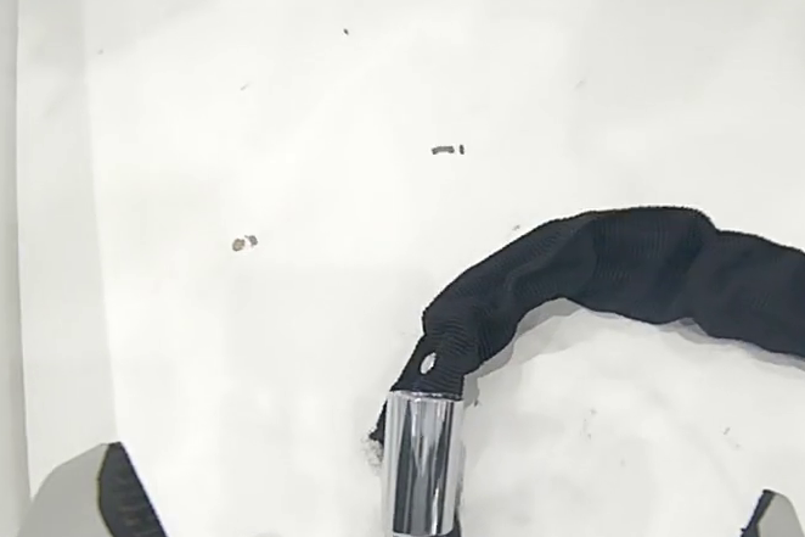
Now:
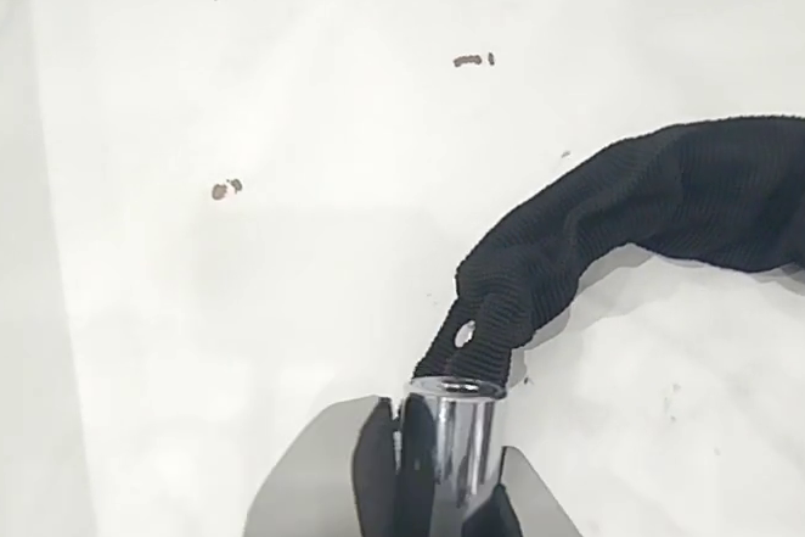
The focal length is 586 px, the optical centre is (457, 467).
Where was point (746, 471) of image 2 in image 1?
[646, 478]
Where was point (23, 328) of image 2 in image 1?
[71, 347]
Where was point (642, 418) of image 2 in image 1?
[567, 434]
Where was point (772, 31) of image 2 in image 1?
[687, 132]
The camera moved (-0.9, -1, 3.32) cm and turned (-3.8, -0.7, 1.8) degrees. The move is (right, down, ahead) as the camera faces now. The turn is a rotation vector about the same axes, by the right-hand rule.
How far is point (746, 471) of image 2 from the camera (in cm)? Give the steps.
Same point in image 1: (646, 478)
Lens distortion: small
With the camera's turn undone = (646, 478) rotated by (3.8, 0.7, -1.8) degrees = (654, 433)
Disparity in x = 654 - 746 = -92 px
Pixels from centre = 654 - 457 = 197 px
Depth = (focal length * move right - pixels from centre * move ahead) / disparity = (586 * (-0.9) - 197 * 3.32) / (-92) = (-527.4 - 654.04) / (-92) = -1181.44 / (-92) = 12.8 cm
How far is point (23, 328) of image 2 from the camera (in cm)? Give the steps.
Same point in image 1: (71, 347)
Lens distortion: too large to triangulate
Estimated depth: about 15.2 cm
